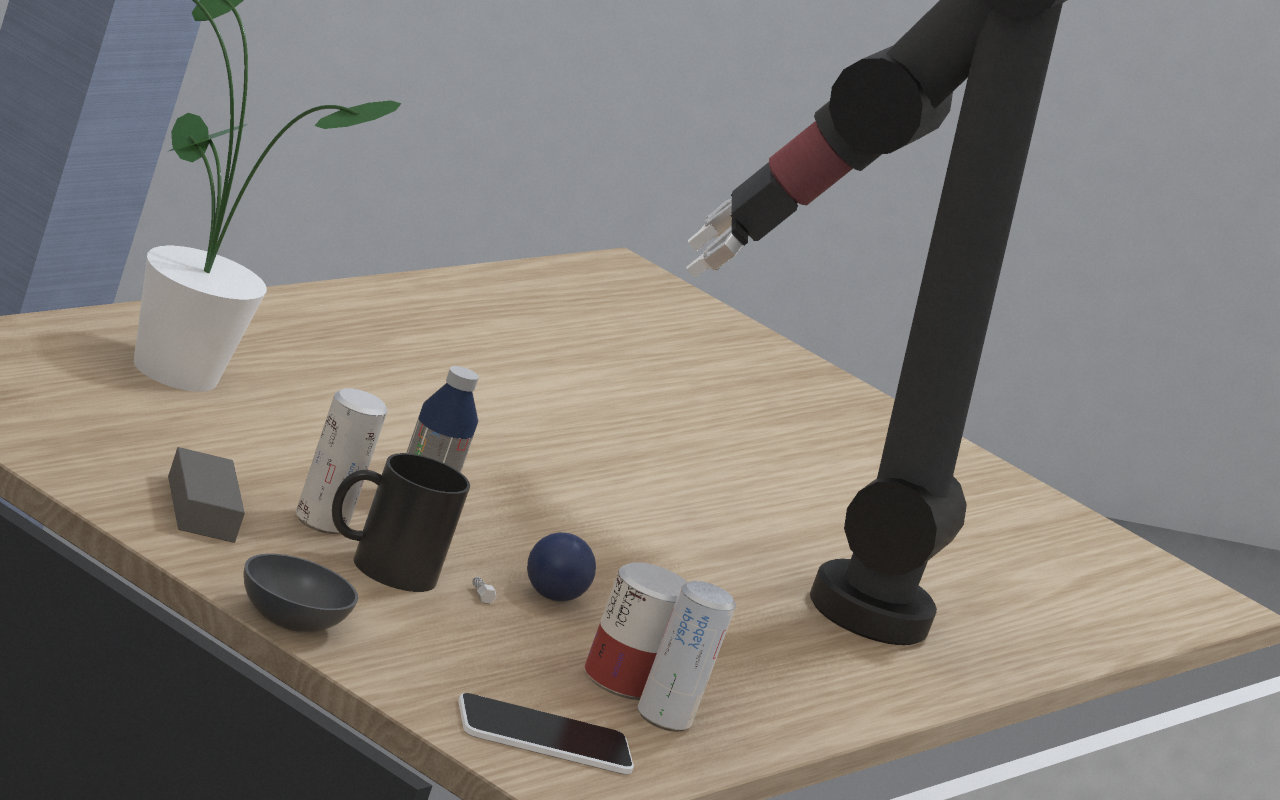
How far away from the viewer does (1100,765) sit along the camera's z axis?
4.01 meters

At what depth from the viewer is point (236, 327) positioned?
14.553 ft

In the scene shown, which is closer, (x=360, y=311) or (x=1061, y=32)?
(x=360, y=311)

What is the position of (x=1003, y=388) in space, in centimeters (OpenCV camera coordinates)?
(61.1, -1.9, 740.0)

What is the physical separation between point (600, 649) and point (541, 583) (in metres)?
0.16

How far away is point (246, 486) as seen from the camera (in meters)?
4.27

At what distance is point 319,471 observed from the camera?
420.6 centimetres

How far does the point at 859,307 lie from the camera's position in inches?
285.30

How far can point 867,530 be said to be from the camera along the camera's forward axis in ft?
14.50

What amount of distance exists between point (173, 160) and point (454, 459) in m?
2.51

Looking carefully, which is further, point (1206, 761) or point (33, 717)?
point (1206, 761)

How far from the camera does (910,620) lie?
174.74 inches

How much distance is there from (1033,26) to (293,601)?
0.92 metres

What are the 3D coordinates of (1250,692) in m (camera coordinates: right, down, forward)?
(0.589, 0.282, 4.253)

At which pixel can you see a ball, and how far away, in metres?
(561, 566), 4.219 metres

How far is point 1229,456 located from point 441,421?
3497 mm

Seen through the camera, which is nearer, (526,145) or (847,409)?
(847,409)

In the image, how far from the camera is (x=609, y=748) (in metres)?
3.96

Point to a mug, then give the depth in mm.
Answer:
(406,520), 4134 mm
